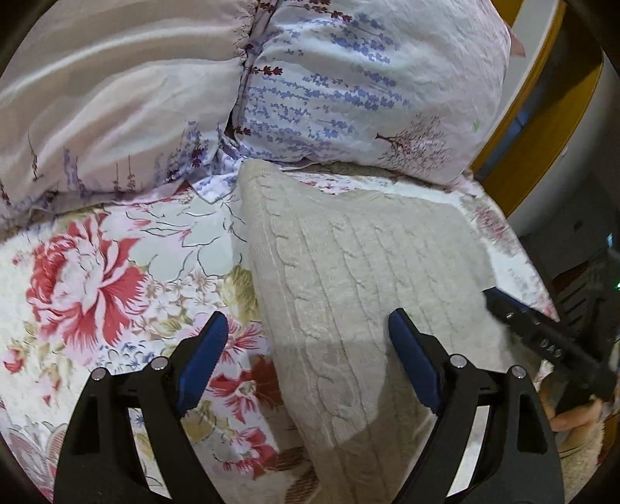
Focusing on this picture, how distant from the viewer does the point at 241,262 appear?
0.539 feet

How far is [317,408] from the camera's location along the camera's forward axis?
3.32 inches

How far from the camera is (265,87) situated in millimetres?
180

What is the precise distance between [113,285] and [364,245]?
16.9 centimetres

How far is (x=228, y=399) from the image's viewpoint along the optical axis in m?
0.110

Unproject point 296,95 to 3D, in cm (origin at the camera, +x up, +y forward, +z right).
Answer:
(14.5, 18.6, -1.1)

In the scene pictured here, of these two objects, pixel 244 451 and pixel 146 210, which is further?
pixel 146 210

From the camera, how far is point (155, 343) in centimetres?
11.2

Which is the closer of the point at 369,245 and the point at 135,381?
the point at 135,381

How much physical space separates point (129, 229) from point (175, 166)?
64mm

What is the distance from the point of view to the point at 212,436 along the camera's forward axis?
0.303ft

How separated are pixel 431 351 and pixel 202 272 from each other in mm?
142

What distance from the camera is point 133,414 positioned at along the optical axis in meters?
0.079

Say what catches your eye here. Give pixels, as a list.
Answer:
- floral bedsheet (97, 271)
- beige cable-knit sweater (348, 263)
- pink pillow (97, 96)

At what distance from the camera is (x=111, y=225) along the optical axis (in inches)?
5.57

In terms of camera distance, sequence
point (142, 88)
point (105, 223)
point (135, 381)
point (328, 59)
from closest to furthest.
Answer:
1. point (135, 381)
2. point (142, 88)
3. point (105, 223)
4. point (328, 59)

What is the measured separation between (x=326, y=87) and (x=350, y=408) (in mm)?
244

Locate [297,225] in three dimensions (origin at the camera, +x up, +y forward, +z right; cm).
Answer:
(1.6, 13.5, -0.7)
